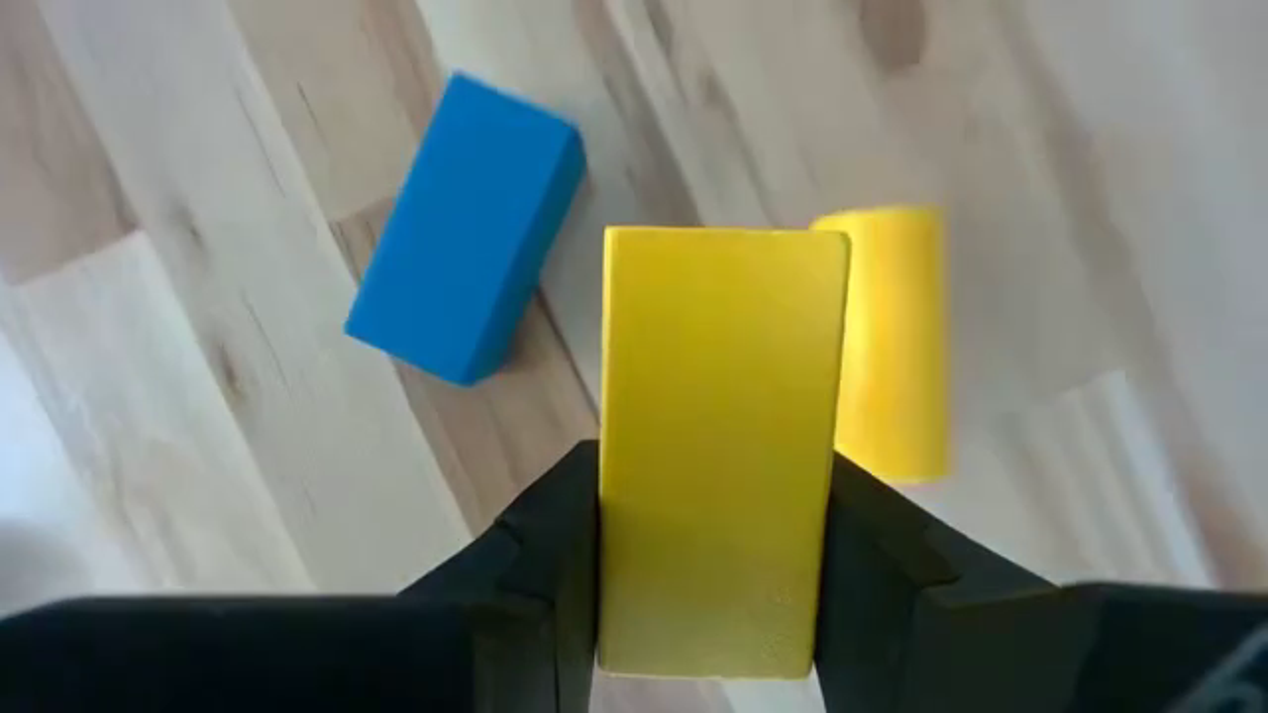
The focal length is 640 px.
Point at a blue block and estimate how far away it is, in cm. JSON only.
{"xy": [468, 226], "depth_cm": 13.3}
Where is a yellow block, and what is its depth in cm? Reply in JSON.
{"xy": [716, 446], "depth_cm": 8.0}
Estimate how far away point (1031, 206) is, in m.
0.16
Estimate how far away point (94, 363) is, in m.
0.16
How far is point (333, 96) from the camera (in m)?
0.16
